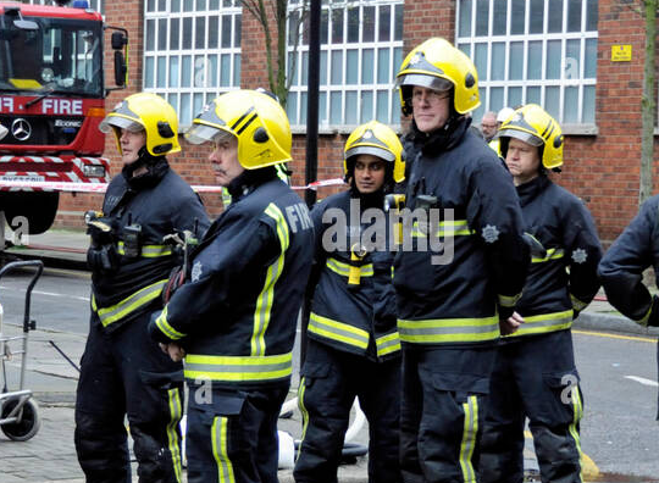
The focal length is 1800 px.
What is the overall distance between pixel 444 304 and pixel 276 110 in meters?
0.96

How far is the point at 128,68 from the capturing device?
1175 inches

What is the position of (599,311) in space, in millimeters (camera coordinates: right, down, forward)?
(2823, 732, 18733)

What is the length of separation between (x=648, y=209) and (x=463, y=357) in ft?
3.09

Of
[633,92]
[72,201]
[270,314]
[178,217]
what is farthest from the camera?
[72,201]

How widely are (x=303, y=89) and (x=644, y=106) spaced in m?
8.40

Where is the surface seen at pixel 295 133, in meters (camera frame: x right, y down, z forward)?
(-0.50, -1.61, 26.94)

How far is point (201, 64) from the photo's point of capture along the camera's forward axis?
2918 cm

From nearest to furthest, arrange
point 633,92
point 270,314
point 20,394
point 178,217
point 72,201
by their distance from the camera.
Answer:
point 270,314, point 178,217, point 20,394, point 633,92, point 72,201

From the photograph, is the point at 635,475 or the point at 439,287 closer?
the point at 439,287

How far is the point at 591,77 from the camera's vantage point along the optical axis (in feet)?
73.0

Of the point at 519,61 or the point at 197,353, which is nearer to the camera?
the point at 197,353

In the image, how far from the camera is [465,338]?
676cm

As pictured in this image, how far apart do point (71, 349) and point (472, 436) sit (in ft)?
28.0

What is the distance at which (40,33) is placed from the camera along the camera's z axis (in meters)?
24.6

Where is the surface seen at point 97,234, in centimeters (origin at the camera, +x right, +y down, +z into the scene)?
(-104, -3, 807)

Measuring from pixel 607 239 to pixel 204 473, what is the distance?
51.5 ft

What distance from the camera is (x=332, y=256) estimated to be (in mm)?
8544

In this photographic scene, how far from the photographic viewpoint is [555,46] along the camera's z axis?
22618 millimetres

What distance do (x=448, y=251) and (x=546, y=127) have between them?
6.53 ft

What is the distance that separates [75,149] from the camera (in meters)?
24.5

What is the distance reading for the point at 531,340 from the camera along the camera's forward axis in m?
8.44
